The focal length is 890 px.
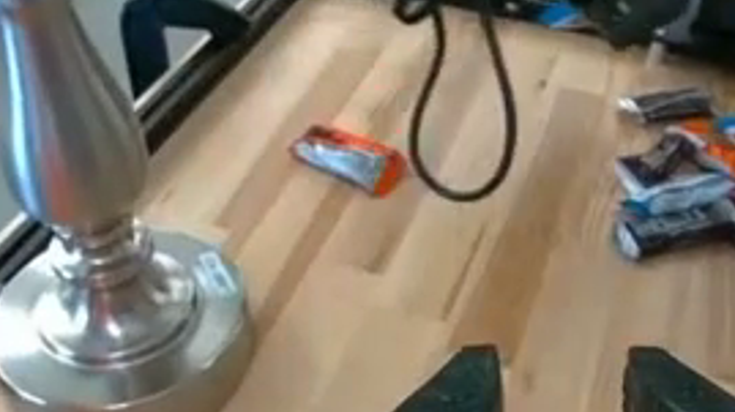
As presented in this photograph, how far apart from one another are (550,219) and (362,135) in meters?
0.153

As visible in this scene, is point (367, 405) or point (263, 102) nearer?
point (367, 405)

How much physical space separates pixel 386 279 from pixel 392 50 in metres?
0.262

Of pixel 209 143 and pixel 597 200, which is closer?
pixel 597 200

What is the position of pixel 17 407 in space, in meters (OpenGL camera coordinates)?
(-0.167, -0.098, -0.449)

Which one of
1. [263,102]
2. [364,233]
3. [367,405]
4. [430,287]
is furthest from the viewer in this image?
[263,102]

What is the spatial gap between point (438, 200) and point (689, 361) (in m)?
0.196

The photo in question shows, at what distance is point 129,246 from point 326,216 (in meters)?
0.172

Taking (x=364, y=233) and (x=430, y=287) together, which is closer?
(x=430, y=287)

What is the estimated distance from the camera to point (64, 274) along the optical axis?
1.465 ft

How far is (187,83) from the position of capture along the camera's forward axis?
2.199 ft

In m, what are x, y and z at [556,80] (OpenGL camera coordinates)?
(0.151, 0.100, -0.696)

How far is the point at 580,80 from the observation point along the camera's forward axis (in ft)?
2.283

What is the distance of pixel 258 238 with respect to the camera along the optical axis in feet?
1.845

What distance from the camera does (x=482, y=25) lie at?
76.2cm

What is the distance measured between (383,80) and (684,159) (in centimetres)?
23.7

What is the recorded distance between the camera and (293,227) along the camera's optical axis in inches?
22.38

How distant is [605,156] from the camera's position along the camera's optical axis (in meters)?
0.620

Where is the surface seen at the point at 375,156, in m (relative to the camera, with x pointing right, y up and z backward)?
(0.008, 0.033, -0.600)

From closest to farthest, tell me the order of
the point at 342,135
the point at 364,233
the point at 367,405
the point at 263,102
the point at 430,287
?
1. the point at 367,405
2. the point at 430,287
3. the point at 364,233
4. the point at 342,135
5. the point at 263,102

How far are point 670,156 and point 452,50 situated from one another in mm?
214

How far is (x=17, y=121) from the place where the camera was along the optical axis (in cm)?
37.6

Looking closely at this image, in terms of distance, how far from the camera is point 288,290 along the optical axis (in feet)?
1.727
